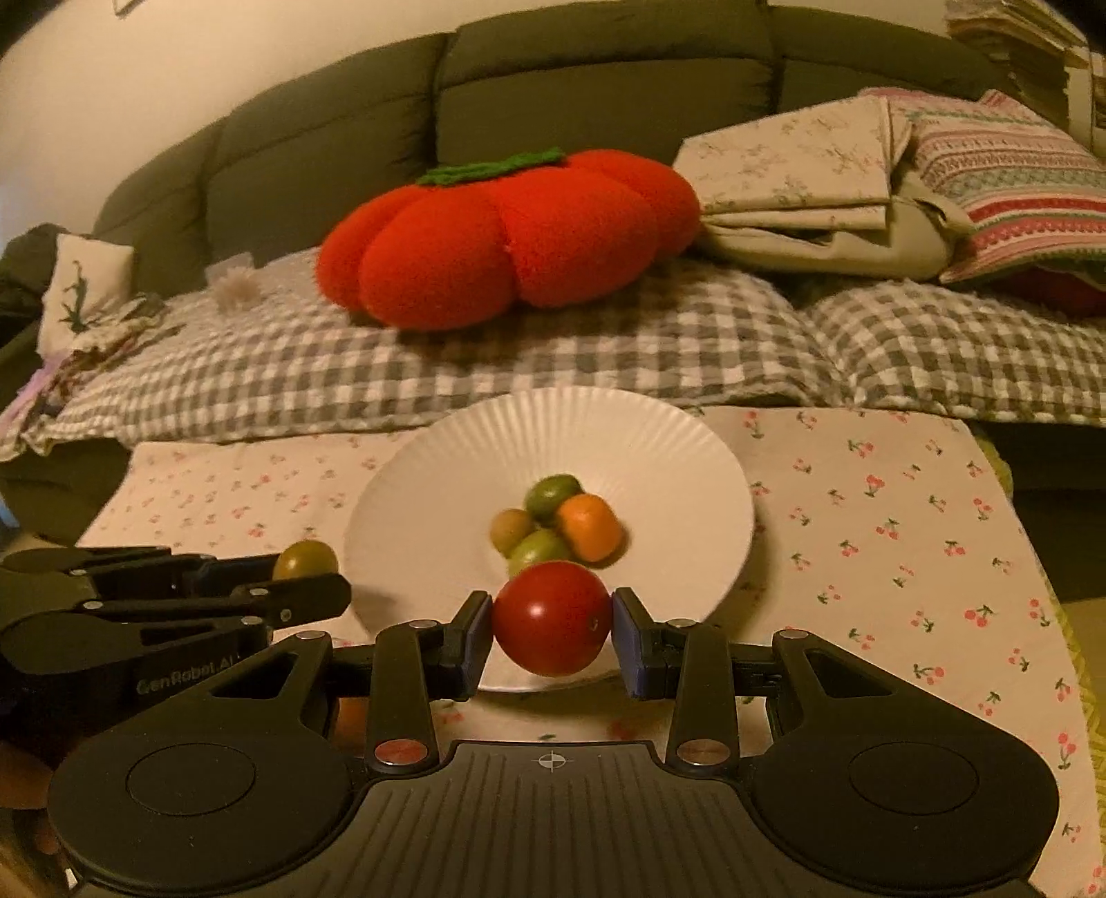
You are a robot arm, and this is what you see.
Question: Confirm or deny: the orange @ (589, 525) is wider than 5 cm.
(a) Yes (b) No
Answer: b

Question: Distance of the white plate @ (420, 550) from the lens?
(a) 27.1 cm (b) 57.8 cm (c) 12.7 cm (d) 5.9 cm
Answer: a

